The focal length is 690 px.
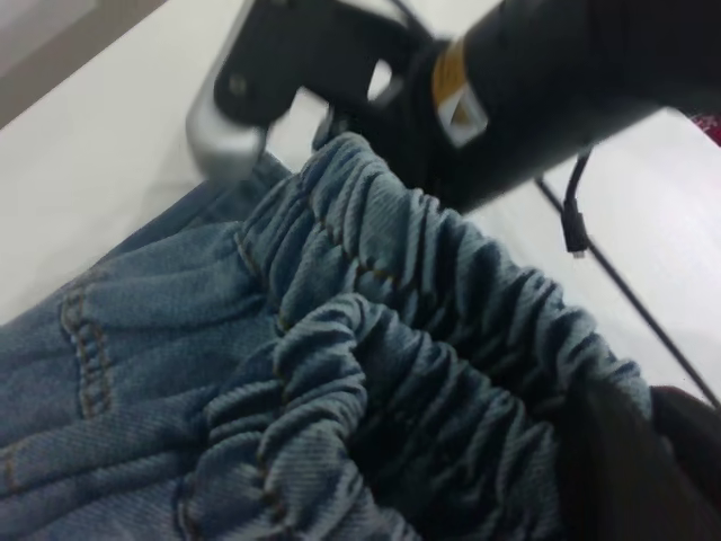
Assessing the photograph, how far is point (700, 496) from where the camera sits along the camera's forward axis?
0.304ft

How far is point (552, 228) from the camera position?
481 millimetres

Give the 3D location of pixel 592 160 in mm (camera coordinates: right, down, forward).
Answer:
(168, -89, 523)

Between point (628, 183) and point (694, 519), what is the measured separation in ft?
1.584

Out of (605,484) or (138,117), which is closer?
(605,484)

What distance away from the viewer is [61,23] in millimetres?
403

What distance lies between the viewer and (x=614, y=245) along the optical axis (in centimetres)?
50.1

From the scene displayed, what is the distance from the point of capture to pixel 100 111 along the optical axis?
0.372 m

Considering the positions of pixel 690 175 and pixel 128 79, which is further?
pixel 690 175

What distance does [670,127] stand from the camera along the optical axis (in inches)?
22.57

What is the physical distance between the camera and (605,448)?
10.1 cm

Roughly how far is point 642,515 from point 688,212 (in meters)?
0.517

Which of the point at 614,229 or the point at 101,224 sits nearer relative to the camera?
the point at 101,224

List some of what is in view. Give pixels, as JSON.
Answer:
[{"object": "ruched waistband", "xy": [429, 328]}]

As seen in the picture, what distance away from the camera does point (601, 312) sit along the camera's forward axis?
474 millimetres

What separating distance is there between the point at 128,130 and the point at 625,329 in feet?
1.124

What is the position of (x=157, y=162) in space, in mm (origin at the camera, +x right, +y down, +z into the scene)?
(-114, -62, 375)

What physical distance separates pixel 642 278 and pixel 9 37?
43.4 cm
